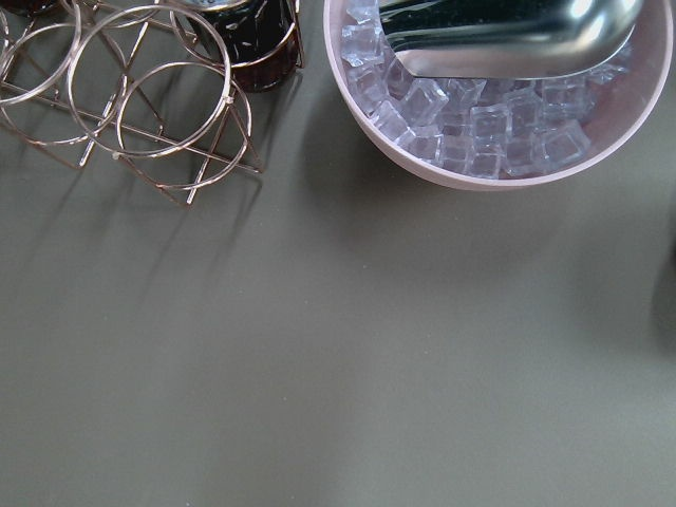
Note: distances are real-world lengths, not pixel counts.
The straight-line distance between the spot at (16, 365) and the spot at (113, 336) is 7.3 centimetres.
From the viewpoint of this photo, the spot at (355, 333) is 35.3 centimetres away.
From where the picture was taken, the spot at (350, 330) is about 35.3 centimetres away.
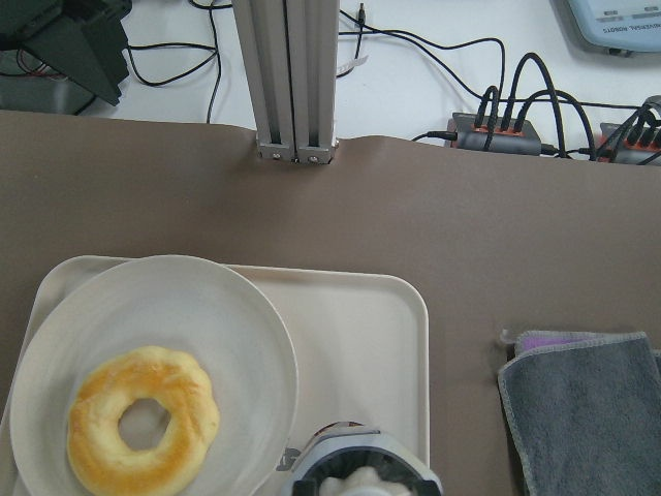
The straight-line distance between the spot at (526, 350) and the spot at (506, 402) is 4.2 centimetres.
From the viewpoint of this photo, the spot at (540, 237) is 41.7 centimetres away.
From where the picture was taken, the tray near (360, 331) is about 38.3 centimetres away.
